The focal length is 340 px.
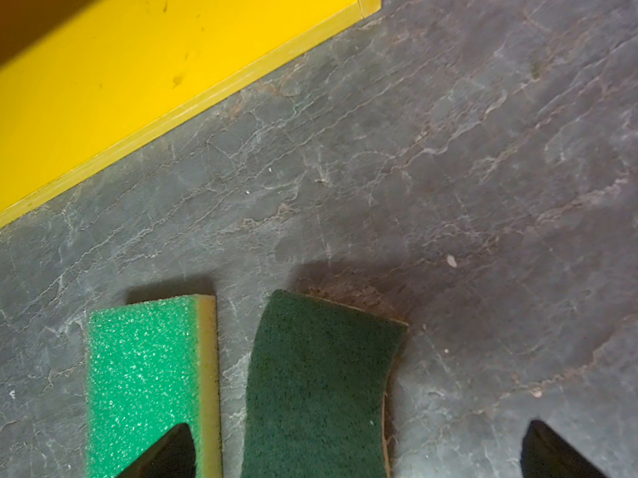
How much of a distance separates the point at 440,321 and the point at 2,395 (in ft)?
0.956

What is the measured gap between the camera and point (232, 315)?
19.6 centimetres

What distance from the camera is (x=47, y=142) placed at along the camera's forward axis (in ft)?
0.840

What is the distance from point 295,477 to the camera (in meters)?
0.142

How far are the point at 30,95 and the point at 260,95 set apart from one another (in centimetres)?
18.1

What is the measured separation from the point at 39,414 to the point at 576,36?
37.1 centimetres

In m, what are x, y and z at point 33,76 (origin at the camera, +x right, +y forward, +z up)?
(-0.205, 0.272, 0.110)

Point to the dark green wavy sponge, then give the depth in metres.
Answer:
(315, 417), 0.143 metres

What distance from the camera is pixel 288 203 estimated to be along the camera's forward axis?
19.5 cm

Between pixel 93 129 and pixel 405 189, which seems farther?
pixel 93 129

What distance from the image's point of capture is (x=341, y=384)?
0.143 m

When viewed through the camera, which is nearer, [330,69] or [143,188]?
[330,69]

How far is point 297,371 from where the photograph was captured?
150mm

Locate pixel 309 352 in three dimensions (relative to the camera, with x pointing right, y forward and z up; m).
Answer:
(-0.004, 0.150, -0.048)

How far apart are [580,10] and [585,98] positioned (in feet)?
0.144

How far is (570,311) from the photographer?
137 mm

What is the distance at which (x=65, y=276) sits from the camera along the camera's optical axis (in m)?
0.245

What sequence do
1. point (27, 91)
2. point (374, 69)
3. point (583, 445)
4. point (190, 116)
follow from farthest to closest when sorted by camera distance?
point (27, 91) > point (190, 116) > point (374, 69) > point (583, 445)
